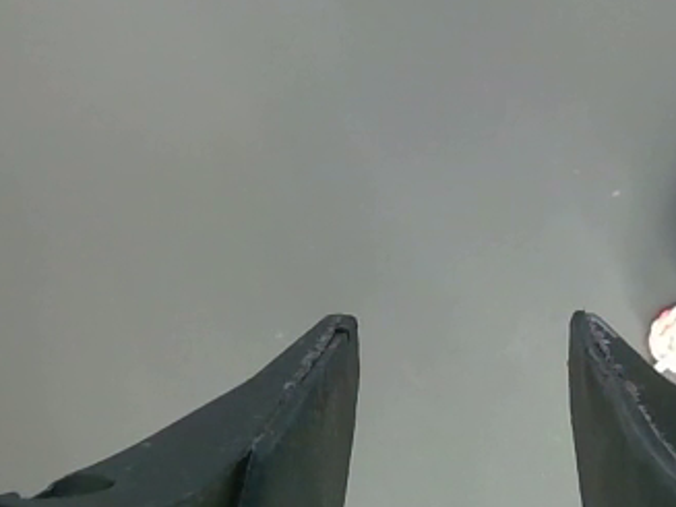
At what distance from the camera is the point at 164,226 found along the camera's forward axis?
29.4 centimetres

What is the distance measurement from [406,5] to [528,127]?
58 millimetres

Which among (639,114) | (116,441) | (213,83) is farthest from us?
(116,441)

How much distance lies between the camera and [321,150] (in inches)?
11.04

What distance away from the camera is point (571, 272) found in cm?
26.9

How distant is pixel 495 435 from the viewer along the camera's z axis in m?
0.281

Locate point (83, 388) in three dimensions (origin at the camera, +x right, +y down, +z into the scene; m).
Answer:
(-0.090, 0.048, 0.306)

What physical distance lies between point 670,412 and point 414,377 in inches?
7.62

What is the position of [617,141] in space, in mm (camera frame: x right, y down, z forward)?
(94, -38, 262)

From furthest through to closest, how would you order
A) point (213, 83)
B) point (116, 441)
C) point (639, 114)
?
point (116, 441), point (213, 83), point (639, 114)

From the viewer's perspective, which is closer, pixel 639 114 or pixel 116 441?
pixel 639 114

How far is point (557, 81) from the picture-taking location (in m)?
0.263

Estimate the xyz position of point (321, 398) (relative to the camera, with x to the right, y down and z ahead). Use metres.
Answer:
(-0.002, 0.020, 0.115)

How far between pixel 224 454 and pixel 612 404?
0.048 meters

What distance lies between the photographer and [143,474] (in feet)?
0.264

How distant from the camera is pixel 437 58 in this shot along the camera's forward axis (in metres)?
0.270

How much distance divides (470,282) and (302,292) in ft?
0.192

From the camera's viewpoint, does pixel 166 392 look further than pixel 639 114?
Yes

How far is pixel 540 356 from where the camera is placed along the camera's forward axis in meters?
0.275

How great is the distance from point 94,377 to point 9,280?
4.6 cm

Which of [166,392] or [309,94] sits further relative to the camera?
[166,392]

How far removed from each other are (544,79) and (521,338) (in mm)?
89

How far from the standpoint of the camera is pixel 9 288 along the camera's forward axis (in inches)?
12.11
